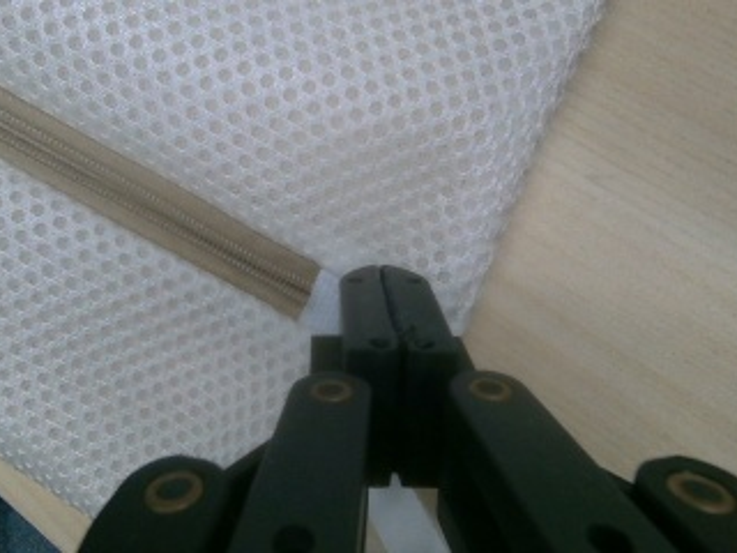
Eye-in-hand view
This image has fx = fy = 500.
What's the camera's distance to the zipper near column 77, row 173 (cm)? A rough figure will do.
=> 12 cm
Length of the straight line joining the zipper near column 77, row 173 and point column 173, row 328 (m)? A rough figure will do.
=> 0.04 m
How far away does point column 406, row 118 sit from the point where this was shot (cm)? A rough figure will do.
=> 11 cm
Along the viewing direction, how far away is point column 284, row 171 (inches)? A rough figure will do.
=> 4 in
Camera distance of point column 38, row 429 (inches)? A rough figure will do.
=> 5 in
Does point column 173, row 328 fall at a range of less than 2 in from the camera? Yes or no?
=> no
